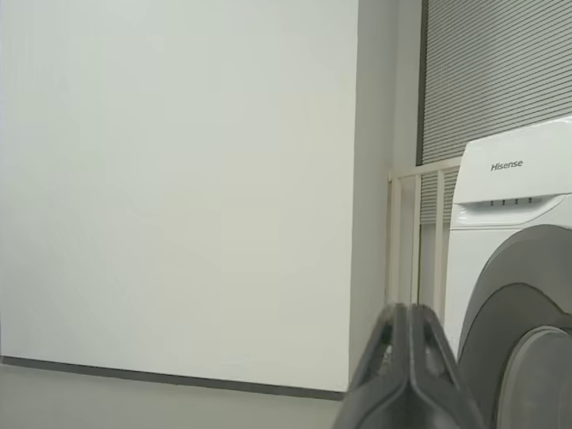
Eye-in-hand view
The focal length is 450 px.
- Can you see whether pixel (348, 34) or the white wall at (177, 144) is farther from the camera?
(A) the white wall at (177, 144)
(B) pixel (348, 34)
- (A)
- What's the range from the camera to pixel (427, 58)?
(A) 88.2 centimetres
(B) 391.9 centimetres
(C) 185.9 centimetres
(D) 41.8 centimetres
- (C)
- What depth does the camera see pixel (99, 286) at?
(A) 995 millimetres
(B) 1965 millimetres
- (B)
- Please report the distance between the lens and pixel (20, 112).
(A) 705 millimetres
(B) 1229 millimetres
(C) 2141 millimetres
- (C)
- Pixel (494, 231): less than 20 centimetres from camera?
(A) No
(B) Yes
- (A)
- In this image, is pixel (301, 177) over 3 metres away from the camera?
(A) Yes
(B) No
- (B)
